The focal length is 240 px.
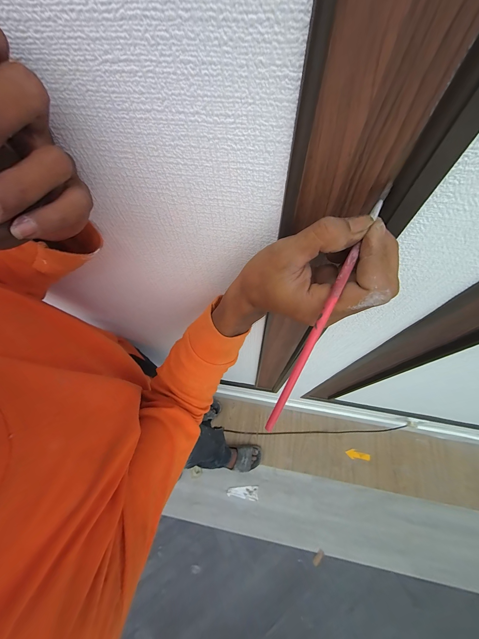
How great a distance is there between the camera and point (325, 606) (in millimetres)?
1025

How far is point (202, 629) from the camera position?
3.233 feet

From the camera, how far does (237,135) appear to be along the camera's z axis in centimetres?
15.4

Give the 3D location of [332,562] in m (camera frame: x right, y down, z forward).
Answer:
(0.425, 1.108, 1.082)

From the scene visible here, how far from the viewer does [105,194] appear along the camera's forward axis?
21.7 cm

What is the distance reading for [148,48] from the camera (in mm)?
125

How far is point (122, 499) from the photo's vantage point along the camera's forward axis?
0.699ft

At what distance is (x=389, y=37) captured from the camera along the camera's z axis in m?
0.112

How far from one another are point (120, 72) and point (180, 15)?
0.154 ft

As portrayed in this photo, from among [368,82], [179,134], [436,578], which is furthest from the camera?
[436,578]

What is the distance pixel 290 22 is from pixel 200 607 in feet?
5.463

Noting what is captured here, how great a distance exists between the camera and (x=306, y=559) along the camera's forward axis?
1093 mm

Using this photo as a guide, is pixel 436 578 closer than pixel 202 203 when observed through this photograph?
No

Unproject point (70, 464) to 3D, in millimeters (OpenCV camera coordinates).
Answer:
(-136, 116, 190)

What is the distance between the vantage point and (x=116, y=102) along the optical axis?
0.491ft

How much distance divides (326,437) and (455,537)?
664 mm

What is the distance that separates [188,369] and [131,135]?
0.817 ft

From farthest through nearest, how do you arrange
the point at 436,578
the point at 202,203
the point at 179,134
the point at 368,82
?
1. the point at 436,578
2. the point at 202,203
3. the point at 179,134
4. the point at 368,82

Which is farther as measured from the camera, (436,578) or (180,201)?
(436,578)

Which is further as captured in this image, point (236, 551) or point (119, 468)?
point (236, 551)

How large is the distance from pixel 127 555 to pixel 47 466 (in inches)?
3.98

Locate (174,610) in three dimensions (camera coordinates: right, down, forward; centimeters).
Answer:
(-27.8, 124.8, 101.5)

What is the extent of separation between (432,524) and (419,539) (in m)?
0.092
